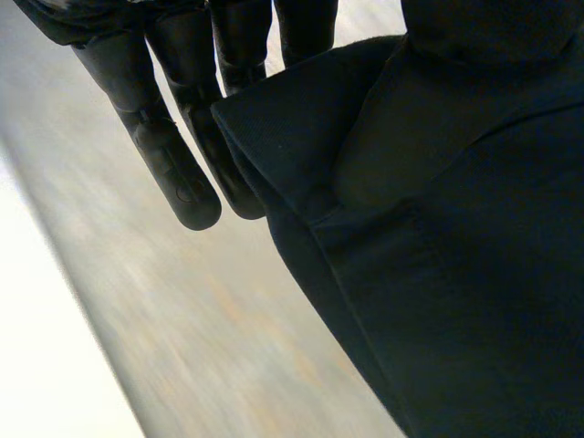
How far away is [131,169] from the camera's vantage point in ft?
2.212

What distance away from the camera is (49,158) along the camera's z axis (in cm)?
71.0

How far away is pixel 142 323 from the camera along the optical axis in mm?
608

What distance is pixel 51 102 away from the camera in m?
0.734

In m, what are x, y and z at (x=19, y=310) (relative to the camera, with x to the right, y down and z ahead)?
(-0.456, 0.148, 0.592)

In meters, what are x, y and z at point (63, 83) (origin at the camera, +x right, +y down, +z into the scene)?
(-0.478, -0.289, 0.740)

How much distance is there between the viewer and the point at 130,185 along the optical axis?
2.192ft

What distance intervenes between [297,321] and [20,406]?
430 millimetres

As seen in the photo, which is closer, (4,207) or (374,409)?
(374,409)

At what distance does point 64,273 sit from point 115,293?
0.113 meters

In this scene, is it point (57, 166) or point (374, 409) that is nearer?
point (374, 409)

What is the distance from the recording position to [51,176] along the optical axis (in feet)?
2.300

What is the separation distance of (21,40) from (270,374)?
0.881m

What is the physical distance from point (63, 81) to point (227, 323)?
2.008 feet

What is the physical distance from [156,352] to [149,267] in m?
0.144

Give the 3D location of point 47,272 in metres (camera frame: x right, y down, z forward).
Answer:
(-0.446, 0.092, 0.646)

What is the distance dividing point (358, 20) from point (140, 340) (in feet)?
2.184

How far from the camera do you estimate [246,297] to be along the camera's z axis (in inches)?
23.06

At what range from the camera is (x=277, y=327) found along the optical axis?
56.7 centimetres

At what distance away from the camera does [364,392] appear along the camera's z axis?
522 mm

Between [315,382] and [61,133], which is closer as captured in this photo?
[315,382]
